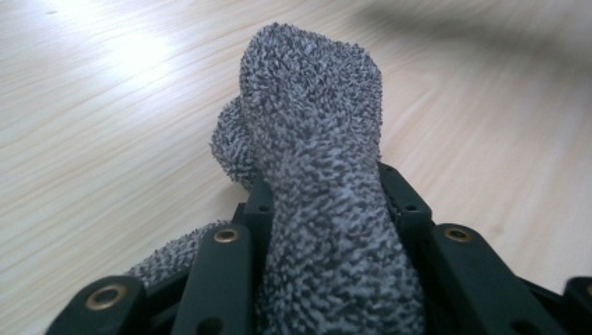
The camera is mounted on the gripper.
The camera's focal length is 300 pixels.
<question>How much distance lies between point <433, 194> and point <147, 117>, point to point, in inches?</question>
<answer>approx 6.7 in</answer>
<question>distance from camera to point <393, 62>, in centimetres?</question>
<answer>That's 23.5 cm.</answer>
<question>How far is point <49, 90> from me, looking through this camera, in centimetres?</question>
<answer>Its depth is about 17.9 cm.</answer>
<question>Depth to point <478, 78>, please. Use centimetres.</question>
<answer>Approximately 23.6 cm.</answer>
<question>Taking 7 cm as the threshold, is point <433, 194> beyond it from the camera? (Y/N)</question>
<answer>Y</answer>
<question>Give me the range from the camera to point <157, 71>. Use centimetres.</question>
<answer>Close to 19.9 cm.</answer>
